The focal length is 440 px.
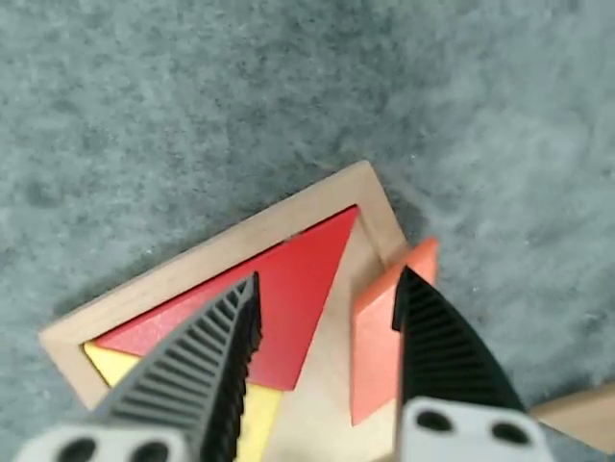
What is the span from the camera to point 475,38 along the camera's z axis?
0.123m

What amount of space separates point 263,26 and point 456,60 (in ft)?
0.181

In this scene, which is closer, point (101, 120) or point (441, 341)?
point (441, 341)

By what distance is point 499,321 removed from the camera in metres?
0.149

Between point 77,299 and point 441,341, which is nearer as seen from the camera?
point 441,341

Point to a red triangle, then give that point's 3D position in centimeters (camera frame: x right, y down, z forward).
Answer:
(280, 299), at (-0.6, 2.3, 13.7)

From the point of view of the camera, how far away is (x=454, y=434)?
0.070 metres

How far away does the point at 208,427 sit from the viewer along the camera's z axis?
7.5 centimetres

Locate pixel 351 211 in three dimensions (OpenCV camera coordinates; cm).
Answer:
(1.6, -0.4, 13.1)

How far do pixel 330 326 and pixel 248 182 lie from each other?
0.175 feet

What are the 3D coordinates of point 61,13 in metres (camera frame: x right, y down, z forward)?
(-0.065, -0.058, 0.120)

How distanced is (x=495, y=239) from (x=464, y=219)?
0.040 feet

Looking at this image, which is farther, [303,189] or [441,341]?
[303,189]

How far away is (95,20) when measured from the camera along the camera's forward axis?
12.0 cm

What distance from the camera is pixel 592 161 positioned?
0.133 meters

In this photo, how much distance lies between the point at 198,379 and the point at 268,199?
0.211 feet

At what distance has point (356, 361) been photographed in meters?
0.145

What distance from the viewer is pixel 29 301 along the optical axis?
0.146 metres
